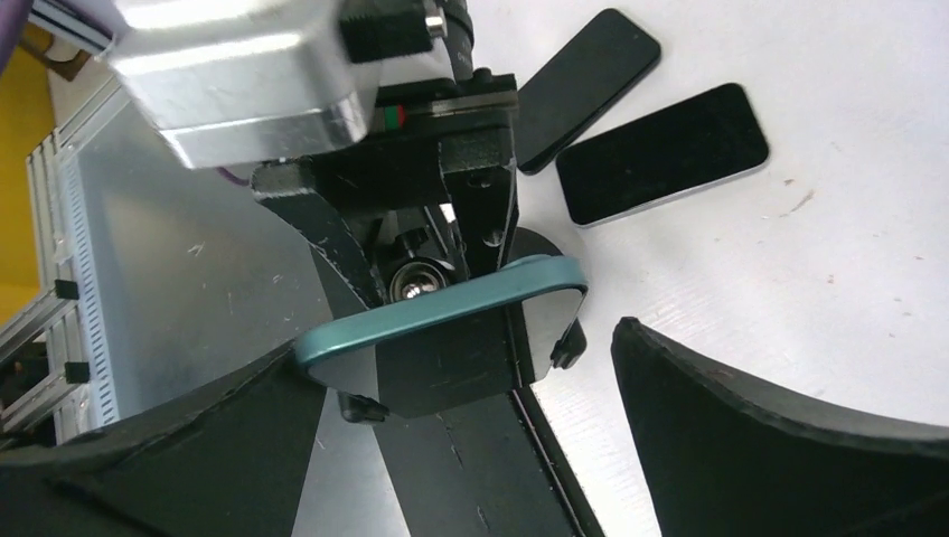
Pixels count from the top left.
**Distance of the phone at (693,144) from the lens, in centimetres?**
35.7 centimetres

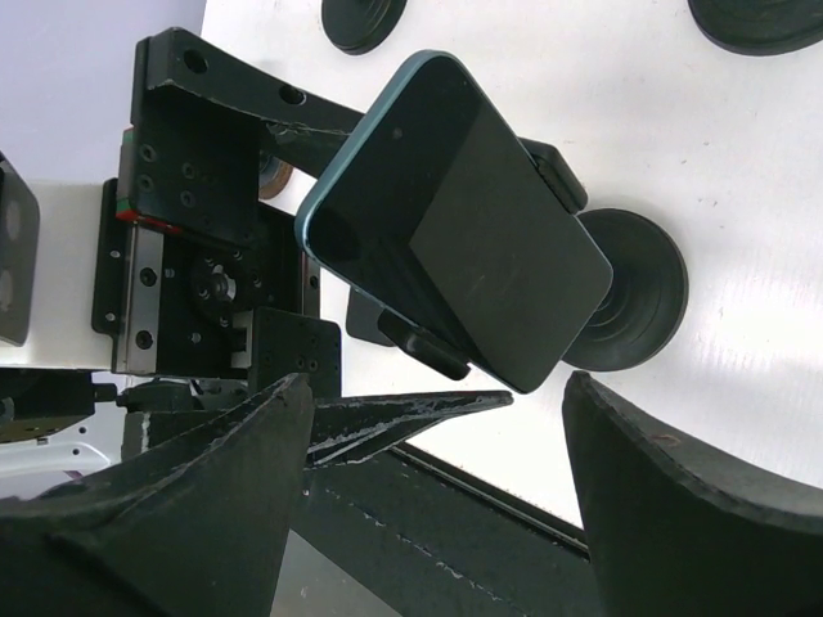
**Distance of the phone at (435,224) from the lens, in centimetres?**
17.9 centimetres

